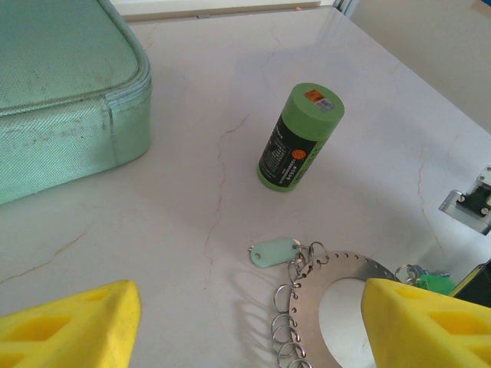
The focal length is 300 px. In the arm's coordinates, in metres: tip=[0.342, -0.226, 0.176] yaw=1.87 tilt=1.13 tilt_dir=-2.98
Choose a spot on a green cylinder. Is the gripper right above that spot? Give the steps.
Green cylinder: at (312, 111)
Spot straight below the gripper: (190, 363)
Offset right in the image ≈ 0.068 m
Offset up in the image ≈ 0.169 m
Image right, in the arm's axes = (cos(yaw), sin(yaw)) = (cos(1.87), sin(1.87)) = (-0.295, 0.956)
Image up, in the arm's axes = (-sin(yaw), cos(yaw)) = (-0.956, -0.295)
Move = offset right × image right + offset up × image up = 0.068 × (-0.295, 0.956) + 0.169 × (-0.956, -0.295) = (-0.182, 0.015) m
New position = tip + move = (0.342, -0.226) + (-0.182, 0.015) = (0.160, -0.211) m
Length of the move = √((-0.182)² + 0.015²) = 0.183 m
Lined up (within 0.02 m)? 0.183 ≥ 0.02, so no
